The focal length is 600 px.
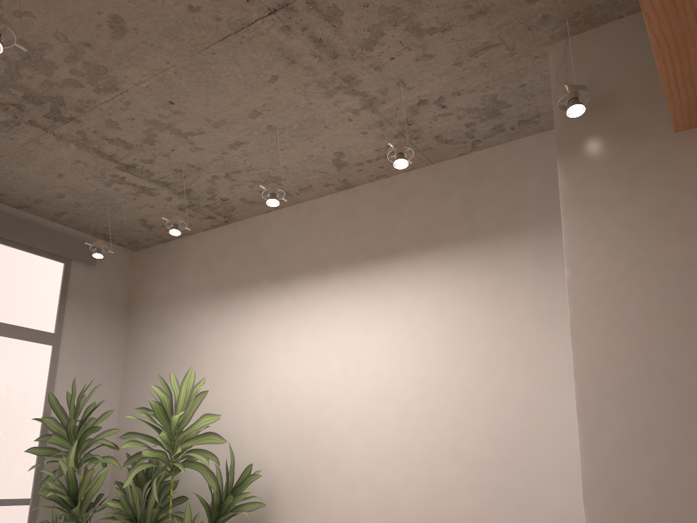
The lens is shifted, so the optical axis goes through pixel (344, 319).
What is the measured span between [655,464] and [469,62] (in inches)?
77.9

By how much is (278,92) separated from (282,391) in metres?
1.97

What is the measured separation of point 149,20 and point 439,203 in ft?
6.32

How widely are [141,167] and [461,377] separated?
2.47m

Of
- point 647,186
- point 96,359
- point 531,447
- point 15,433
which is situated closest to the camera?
point 647,186

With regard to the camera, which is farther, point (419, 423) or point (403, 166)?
point (419, 423)

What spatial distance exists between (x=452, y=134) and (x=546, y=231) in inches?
31.1

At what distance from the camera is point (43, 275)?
4761 mm

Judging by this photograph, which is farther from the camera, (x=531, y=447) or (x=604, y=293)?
(x=531, y=447)

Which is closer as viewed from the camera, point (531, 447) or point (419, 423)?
point (531, 447)

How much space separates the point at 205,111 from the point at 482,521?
8.84 feet

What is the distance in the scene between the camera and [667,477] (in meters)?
2.14

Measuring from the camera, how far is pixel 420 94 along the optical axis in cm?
316

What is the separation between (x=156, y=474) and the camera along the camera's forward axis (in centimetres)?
417

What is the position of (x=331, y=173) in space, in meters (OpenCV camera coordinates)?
(-0.09, -0.97, 4.02)

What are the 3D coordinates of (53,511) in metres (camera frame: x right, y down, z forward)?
(-1.95, 1.29, 4.03)

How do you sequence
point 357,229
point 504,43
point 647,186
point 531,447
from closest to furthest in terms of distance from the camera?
point 647,186, point 504,43, point 531,447, point 357,229

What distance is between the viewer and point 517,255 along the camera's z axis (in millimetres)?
3403

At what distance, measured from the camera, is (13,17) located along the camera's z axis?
8.76 ft

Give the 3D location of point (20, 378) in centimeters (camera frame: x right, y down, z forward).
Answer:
(-243, 44, 451)

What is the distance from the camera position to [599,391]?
233 cm

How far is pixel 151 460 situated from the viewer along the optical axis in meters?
4.14

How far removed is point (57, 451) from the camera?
4.26 m
